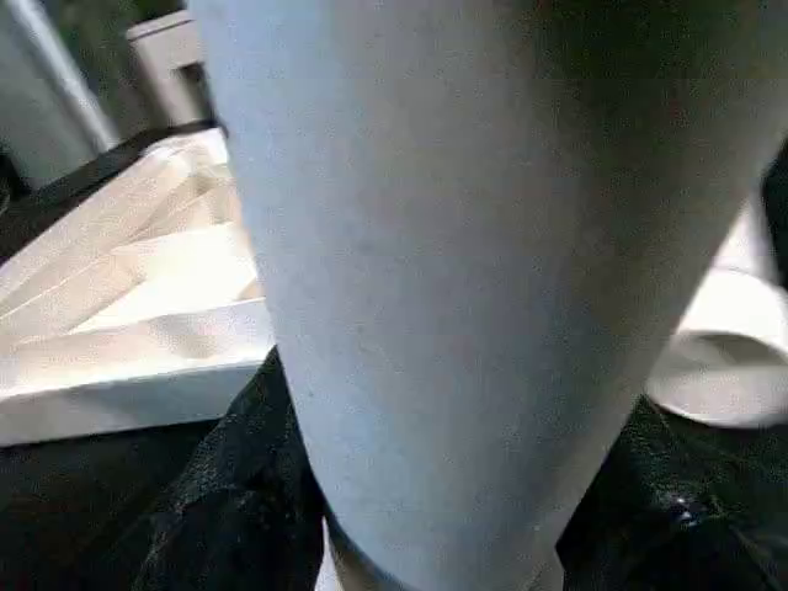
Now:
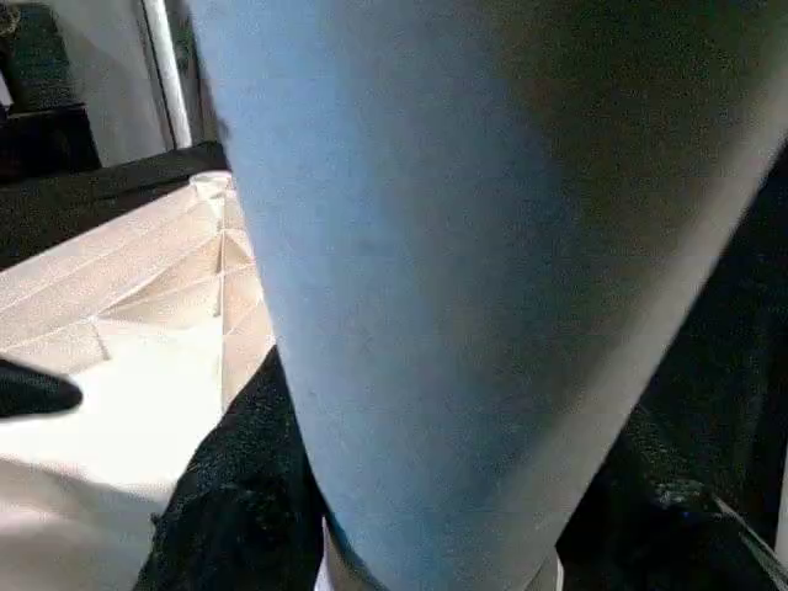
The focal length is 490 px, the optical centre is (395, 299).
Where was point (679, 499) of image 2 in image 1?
on the gripper
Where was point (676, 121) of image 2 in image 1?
on the gripper
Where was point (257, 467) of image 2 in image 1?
on the gripper
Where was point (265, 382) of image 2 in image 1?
on the gripper
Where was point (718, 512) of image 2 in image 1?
on the gripper
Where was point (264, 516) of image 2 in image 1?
on the gripper
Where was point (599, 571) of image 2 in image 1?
on the gripper
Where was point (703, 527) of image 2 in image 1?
on the gripper
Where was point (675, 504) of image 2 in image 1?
on the gripper
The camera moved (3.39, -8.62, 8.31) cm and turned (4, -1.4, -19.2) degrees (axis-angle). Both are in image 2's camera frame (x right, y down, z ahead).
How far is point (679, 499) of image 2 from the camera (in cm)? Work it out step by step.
Same point in image 1: it moves with the camera, so can't triangulate
Estimated depth ≈ 6.2 cm
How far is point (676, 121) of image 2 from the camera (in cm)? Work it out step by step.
Same point in image 1: it moves with the camera, so can't triangulate
Estimated depth ≈ 3.4 cm
